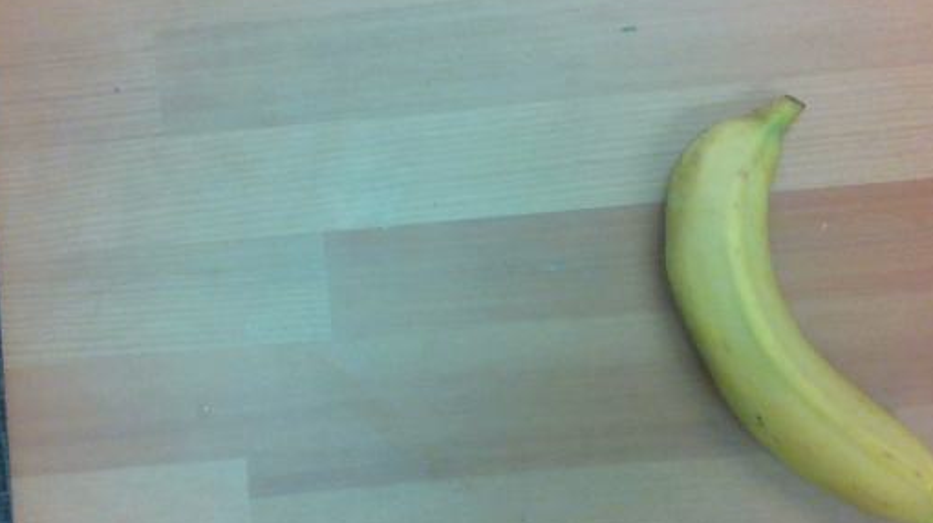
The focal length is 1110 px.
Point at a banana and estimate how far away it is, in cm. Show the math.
Pixel: (787, 394)
Edges: (706, 129), (875, 515)
Span in the image = √((875 - 706)² + (515 - 129)²) = 421 px
Real span ≈ 11.0 cm
Depth = focal length × real span / span in the image = 1110 × 11.0 / 421 = 29.0 cm
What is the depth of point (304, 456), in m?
0.318
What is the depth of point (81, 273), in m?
0.325
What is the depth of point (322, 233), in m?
0.321
